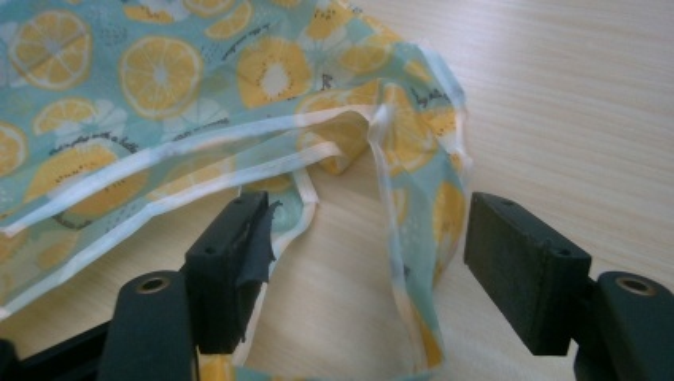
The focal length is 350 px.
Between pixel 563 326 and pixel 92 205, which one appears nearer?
pixel 563 326

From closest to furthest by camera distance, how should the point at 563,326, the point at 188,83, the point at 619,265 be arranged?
the point at 563,326 < the point at 619,265 < the point at 188,83

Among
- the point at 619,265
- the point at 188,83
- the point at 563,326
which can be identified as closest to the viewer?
the point at 563,326

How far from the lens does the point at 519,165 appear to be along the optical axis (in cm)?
17.6

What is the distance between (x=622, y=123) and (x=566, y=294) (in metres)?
0.173

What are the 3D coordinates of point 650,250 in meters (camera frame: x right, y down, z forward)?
(0.134, 0.026, 0.146)

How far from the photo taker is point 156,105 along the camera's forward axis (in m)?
0.212

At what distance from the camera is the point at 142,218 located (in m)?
0.157

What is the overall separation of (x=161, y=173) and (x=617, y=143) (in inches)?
9.15

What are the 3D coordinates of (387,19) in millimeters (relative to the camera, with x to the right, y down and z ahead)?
(39, -131, 264)

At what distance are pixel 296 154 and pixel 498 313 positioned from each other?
4.49 inches

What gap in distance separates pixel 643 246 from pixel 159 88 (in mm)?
265

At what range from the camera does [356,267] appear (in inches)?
6.07

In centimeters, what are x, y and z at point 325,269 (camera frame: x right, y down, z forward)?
(-0.5, 3.5, 15.5)

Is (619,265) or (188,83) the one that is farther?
(188,83)

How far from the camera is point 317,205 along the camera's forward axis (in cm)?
17.5

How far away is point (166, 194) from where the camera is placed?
0.534ft

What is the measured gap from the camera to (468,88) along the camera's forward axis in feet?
0.695

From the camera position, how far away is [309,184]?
17.9 centimetres

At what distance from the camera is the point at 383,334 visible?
5.40 inches

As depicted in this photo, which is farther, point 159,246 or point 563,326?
point 159,246

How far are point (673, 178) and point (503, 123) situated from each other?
80 millimetres

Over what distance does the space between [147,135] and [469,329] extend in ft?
0.647
